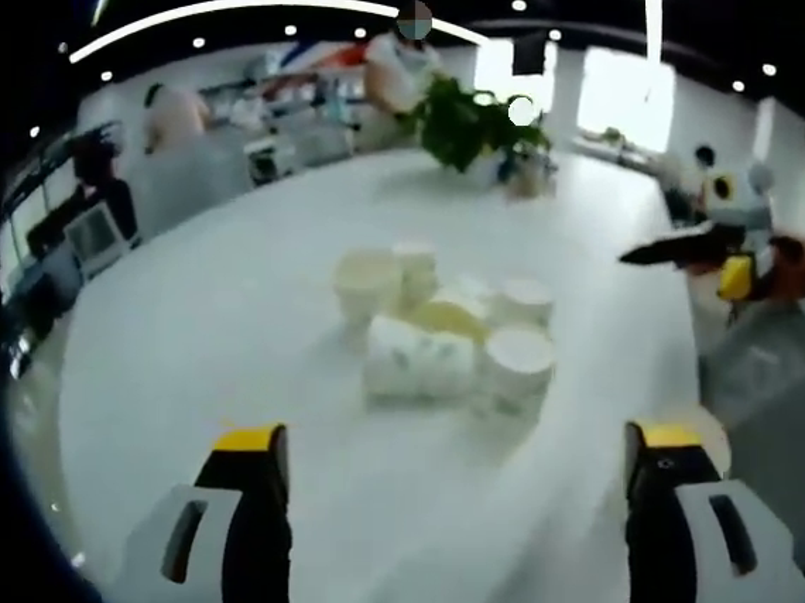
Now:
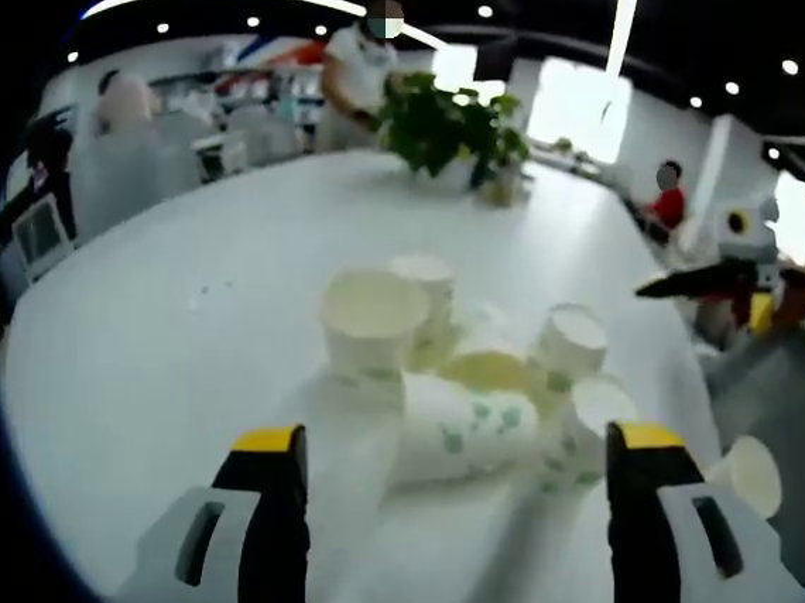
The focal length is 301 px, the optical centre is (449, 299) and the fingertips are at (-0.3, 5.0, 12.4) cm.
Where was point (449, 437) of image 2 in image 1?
[398, 356]
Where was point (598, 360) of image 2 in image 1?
[544, 315]
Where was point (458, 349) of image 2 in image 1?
[425, 303]
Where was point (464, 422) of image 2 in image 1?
[411, 348]
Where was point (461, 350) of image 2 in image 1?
[425, 303]
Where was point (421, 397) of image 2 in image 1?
[382, 331]
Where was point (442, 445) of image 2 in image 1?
[394, 362]
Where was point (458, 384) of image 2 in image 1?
[415, 325]
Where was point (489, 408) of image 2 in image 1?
[432, 341]
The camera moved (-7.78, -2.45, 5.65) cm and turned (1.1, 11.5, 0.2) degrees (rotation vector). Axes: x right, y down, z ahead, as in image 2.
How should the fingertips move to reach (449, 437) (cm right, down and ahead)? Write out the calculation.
Match in image 1: (398, 356)
Lens distortion: small
With the camera's turn undone = (398, 356) rotated by (-1.1, -11.5, -0.2) degrees = (333, 366)
Shift in x = 333 - 449 = -116 px
Pixels from centre = 333 - 449 = -116 px
Depth = (focal length * move right - pixels from centre * move ahead) / shift = (301 * (-7.78) - (-116) * 5.65) / (-116) = (-2341.78 - (-655.4)) / (-116) = -1686.38 / (-116) = 14.5 cm
Right of the camera ≈ 0.0 cm
Down from the camera ≈ 7.1 cm
From the fingertips = (right, down, depth) - fingertips = (0.0, 7.1, 14.5) - (-0.3, 5.0, 12.4) = (0.3, 2.1, 2.1) cm
Would closing now pinch that exact spot? no
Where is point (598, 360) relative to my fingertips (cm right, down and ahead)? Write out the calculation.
Match in image 1: (544, 315)
Lens distortion: too large to triangulate
Depth by eye ≈ 18.9 cm
Right of the camera ≈ 10.4 cm
Down from the camera ≈ 4.3 cm
From the fingertips = (right, down, depth) - fingertips = (10.4, 4.3, 18.9) - (-0.3, 5.0, 12.4) = (10.7, -0.7, 6.5) cm
Would closing now pinch that exact spot? no
